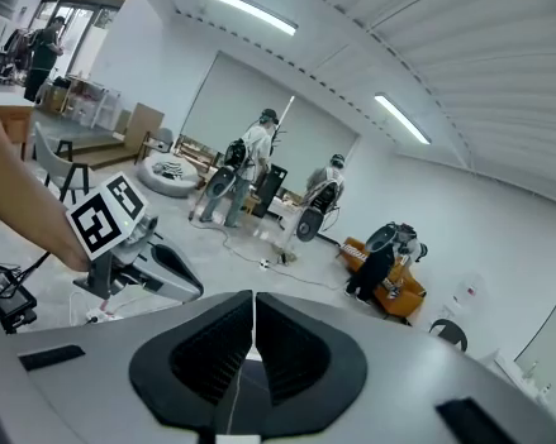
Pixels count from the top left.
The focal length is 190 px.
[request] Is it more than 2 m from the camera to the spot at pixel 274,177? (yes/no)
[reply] Yes
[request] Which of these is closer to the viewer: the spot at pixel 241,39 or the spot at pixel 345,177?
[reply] The spot at pixel 241,39
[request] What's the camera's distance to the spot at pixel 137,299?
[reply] Roughly 1.03 m
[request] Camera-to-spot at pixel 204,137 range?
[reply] Roughly 3.29 m
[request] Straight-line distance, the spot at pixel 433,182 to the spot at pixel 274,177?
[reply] Roughly 3.05 m
